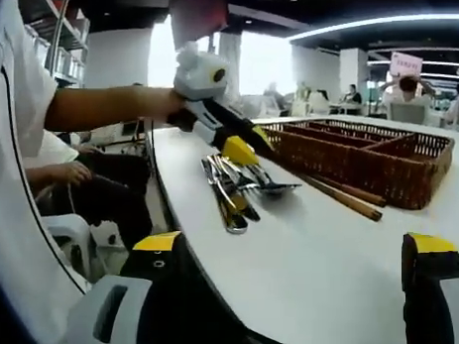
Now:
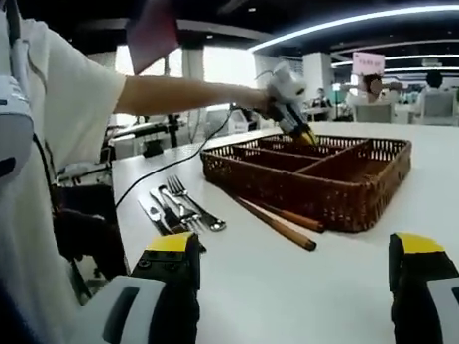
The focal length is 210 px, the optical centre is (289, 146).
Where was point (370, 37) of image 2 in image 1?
[408, 38]
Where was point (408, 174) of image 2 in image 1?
[449, 170]
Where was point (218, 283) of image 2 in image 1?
[288, 247]
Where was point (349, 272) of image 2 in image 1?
hidden
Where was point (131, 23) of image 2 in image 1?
[174, 1]
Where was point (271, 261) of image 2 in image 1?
[339, 228]
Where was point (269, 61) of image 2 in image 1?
[305, 52]
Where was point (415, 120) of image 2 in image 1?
[447, 127]
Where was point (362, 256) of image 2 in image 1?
[420, 230]
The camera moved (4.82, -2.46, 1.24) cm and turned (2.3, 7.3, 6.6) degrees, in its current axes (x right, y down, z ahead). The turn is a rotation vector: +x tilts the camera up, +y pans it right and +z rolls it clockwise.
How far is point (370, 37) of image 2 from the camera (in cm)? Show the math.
Match in image 1: (408, 38)
Lens distortion: too large to triangulate
Depth by eye ≈ 439.3 cm
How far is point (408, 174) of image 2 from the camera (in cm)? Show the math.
Match in image 1: (449, 170)
Lens distortion: too large to triangulate
Depth by eye ≈ 32.7 cm
